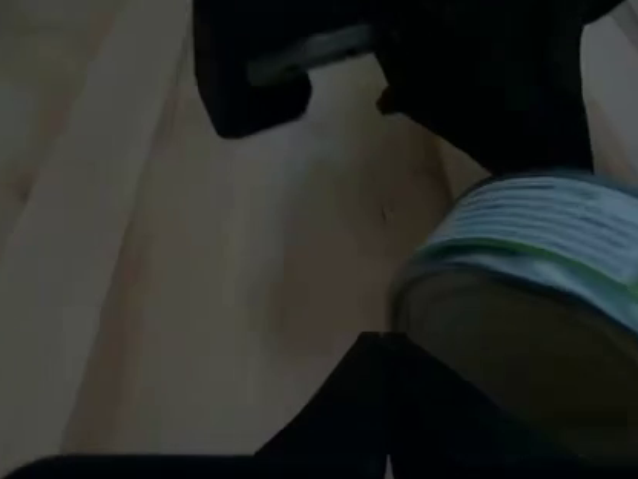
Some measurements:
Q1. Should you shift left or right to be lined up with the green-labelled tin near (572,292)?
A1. Right.

